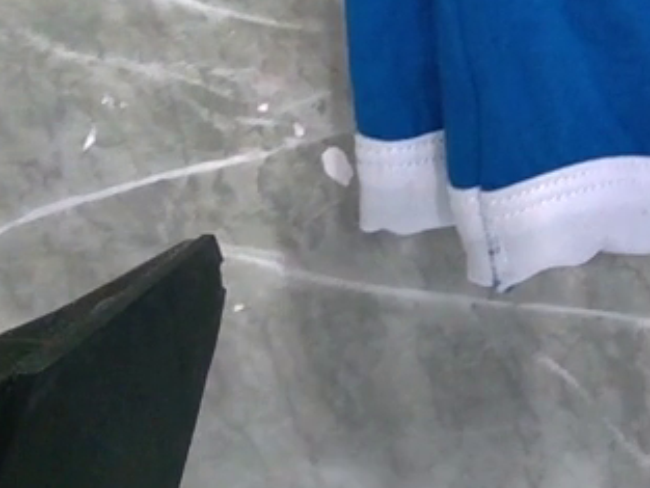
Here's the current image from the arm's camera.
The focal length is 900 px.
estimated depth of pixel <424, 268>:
19 centimetres
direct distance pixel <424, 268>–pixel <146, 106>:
6 centimetres
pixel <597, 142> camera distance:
16 centimetres
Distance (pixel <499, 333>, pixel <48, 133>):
10 centimetres
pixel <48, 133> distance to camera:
18 centimetres
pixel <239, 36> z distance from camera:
17 centimetres
